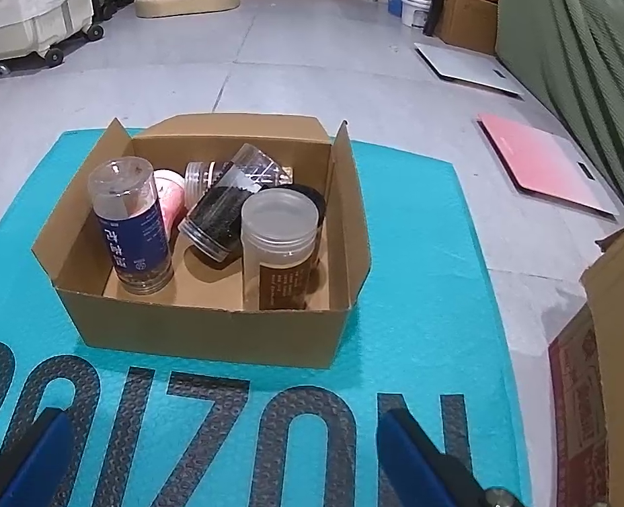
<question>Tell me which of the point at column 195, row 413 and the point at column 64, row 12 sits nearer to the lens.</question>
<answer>The point at column 195, row 413</answer>
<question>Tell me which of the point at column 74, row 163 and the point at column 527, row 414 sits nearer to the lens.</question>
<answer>The point at column 527, row 414</answer>
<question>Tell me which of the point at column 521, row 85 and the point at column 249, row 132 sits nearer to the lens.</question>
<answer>The point at column 249, row 132</answer>
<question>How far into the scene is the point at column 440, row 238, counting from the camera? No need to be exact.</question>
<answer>487 millimeters</answer>
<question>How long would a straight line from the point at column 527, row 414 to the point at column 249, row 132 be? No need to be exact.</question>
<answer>433 millimeters</answer>
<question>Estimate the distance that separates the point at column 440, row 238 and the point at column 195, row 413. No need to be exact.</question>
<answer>341 millimeters</answer>
